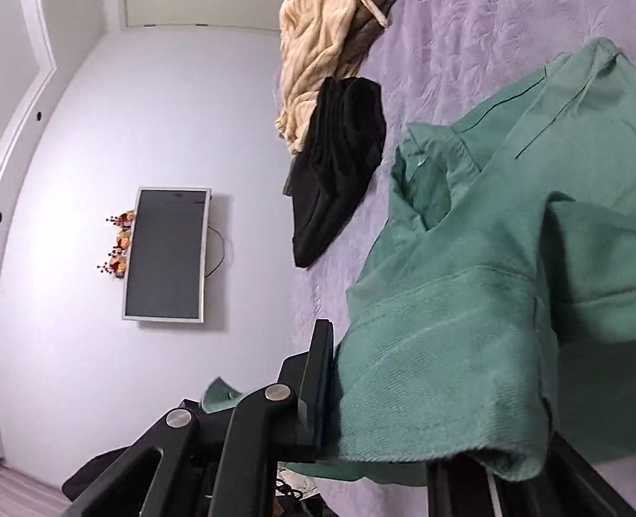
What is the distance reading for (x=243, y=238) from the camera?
1.728 metres

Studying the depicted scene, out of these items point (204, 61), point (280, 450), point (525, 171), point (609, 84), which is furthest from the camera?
point (204, 61)

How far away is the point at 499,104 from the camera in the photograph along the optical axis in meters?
0.248

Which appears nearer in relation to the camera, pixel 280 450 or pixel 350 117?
pixel 280 450

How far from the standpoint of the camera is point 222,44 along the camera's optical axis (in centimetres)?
213.8

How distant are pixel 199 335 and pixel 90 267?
2.323 ft

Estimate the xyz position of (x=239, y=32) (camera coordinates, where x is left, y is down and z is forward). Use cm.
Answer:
(72.6, -191.1, 224.2)

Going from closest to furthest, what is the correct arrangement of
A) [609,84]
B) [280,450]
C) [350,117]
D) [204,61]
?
[280,450]
[609,84]
[350,117]
[204,61]

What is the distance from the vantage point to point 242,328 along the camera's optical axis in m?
1.588

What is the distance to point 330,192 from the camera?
0.578 metres

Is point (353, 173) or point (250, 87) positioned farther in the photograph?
point (250, 87)

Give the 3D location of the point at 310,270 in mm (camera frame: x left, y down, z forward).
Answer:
(20, 32, 858)

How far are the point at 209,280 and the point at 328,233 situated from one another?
1.103m

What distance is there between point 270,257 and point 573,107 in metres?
1.635

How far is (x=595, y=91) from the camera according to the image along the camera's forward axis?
0.146 meters

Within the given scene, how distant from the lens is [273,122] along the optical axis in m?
2.005

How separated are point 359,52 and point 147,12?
2.554m

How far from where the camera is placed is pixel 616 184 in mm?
140

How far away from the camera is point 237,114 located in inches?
76.79

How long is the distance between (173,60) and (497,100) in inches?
98.93

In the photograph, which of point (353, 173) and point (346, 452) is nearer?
point (346, 452)

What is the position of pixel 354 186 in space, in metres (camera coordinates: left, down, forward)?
(-0.062, -0.123, 0.547)

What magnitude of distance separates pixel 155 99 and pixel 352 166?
1958mm
